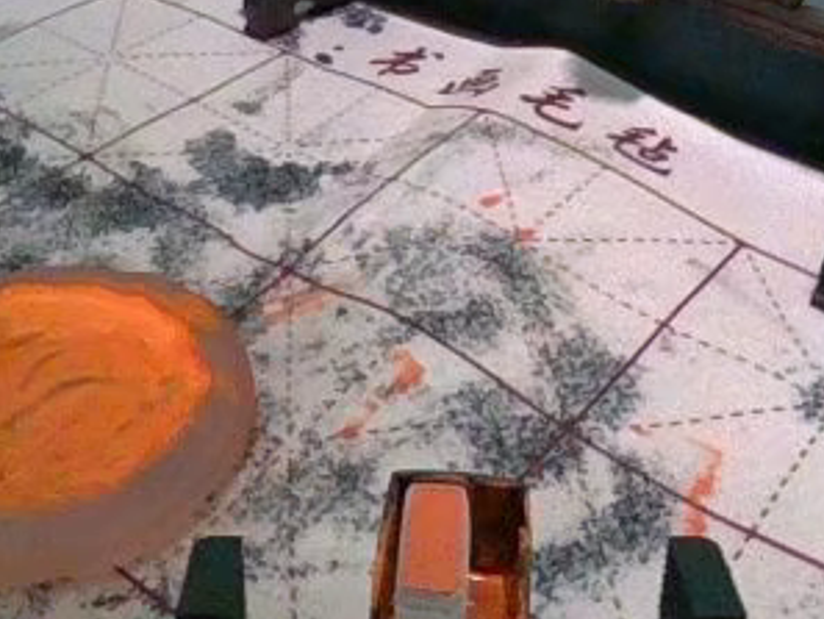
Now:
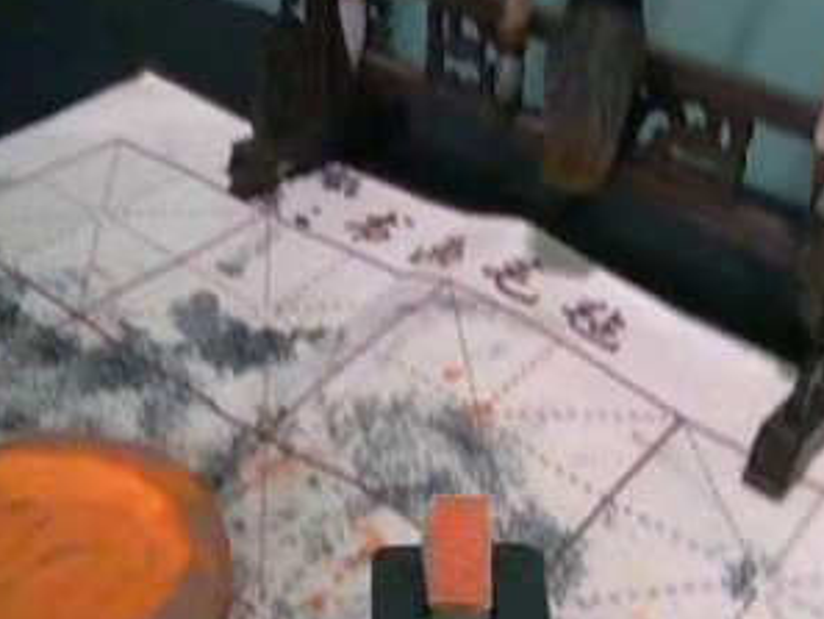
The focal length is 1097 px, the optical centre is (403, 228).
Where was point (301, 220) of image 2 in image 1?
[322, 57]
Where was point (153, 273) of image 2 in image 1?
[166, 113]
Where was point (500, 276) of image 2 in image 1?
[540, 104]
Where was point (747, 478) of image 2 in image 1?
[817, 300]
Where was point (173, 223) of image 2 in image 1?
[186, 64]
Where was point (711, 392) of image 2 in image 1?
[774, 215]
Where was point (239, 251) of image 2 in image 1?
[257, 89]
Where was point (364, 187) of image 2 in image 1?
[391, 23]
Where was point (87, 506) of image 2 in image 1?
[97, 338]
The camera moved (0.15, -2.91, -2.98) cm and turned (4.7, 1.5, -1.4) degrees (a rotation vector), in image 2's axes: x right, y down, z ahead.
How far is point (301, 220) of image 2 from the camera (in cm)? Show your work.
In image 1: (322, 57)
Lens distortion: small
With the camera's turn undone = (322, 57) rotated by (-4.7, -1.5, 1.4) degrees = (297, 146)
Disparity in y = 146 - 220 = -74 px
Pixels from centre = 146 - 228 = -82 px
Depth = (focal length * move down - pixels from centre * move ahead) / disparity = (1097 * (-2.91) - (-82) * (-2.98)) / (-74) = (-3192.27 - 244.36) / (-74) = -3436.63 / (-74) = 46.4 cm
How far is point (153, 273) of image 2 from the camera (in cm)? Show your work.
In image 1: (166, 113)
Lens distortion: small
With the camera's turn undone = (166, 113) rotated by (-4.7, -1.5, 1.4) degrees = (139, 197)
Disparity in y = 197 - 273 = -76 px
Pixels from centre = 197 - 228 = -31 px
Depth = (focal length * move down - pixels from centre * move ahead) / disparity = (1097 * (-2.91) - (-31) * (-2.98)) / (-76) = (-3192.27 - 92.38) / (-76) = -3284.65 / (-76) = 43.2 cm
